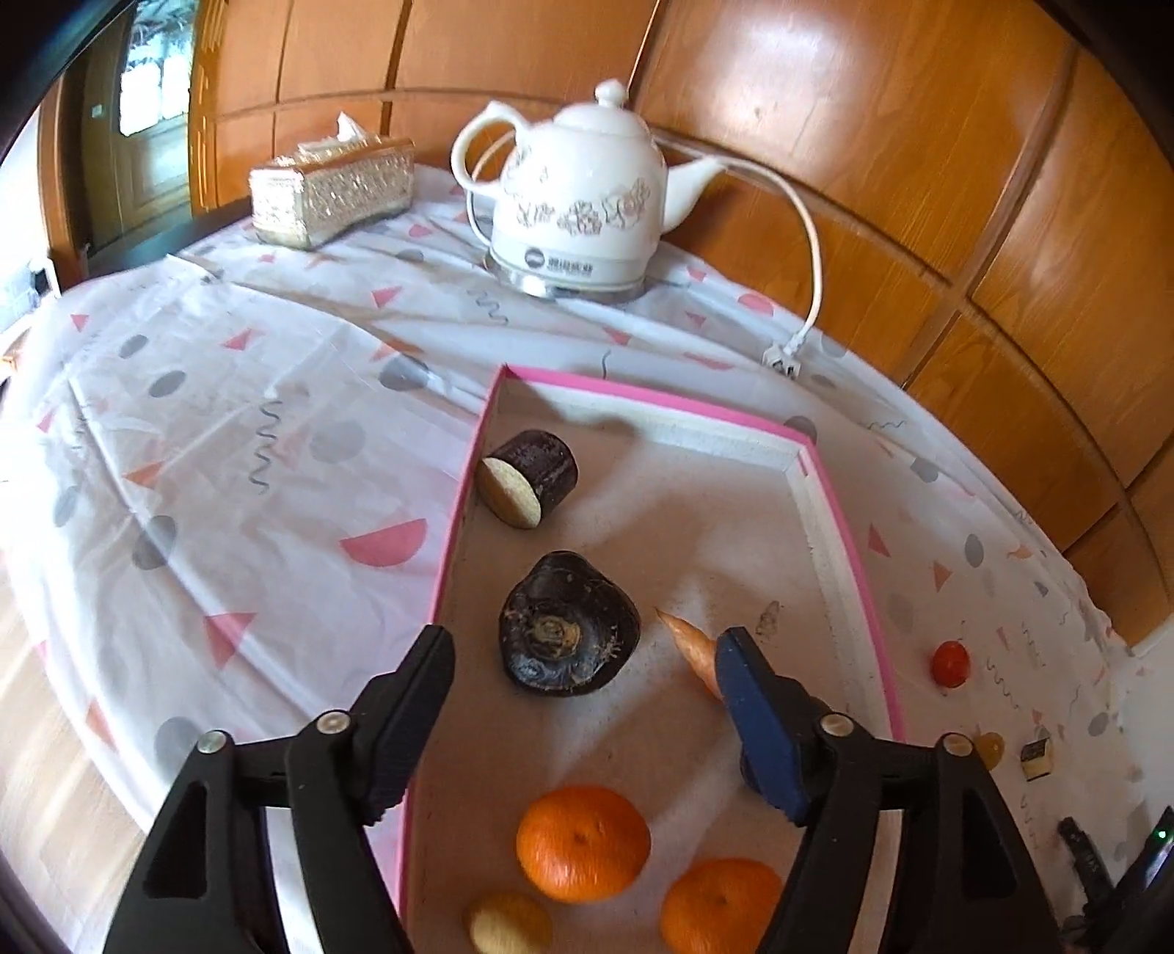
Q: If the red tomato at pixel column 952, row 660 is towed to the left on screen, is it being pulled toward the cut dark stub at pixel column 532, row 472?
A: Yes.
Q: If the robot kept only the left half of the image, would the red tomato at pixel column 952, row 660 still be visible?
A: No.
